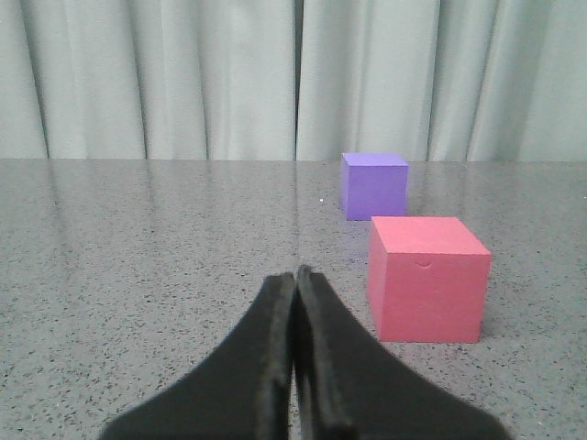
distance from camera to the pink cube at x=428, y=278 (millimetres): 260
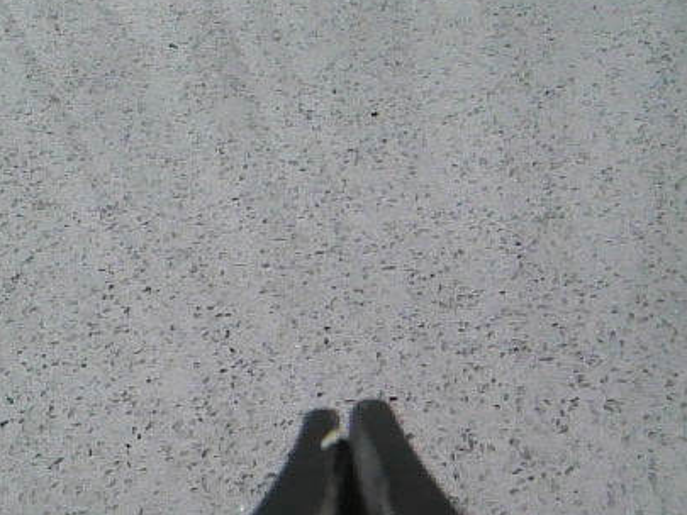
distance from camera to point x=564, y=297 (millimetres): 284
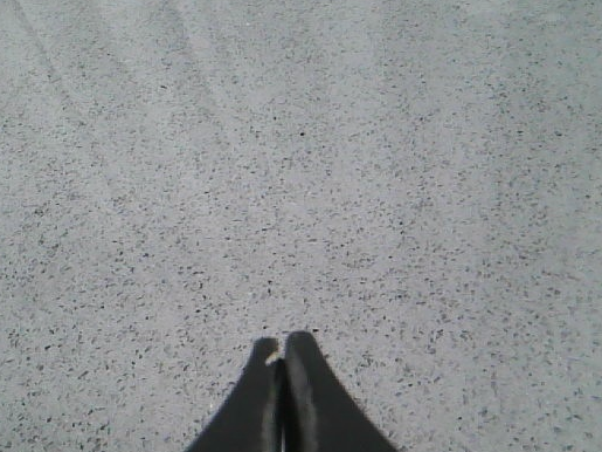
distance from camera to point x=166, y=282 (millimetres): 299
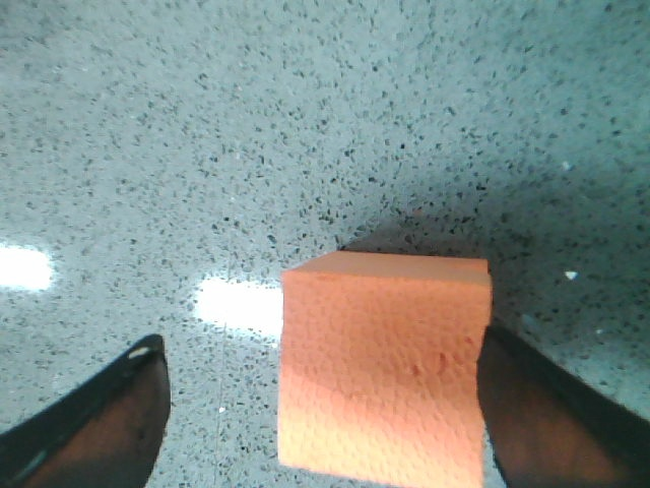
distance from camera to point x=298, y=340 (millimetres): 145
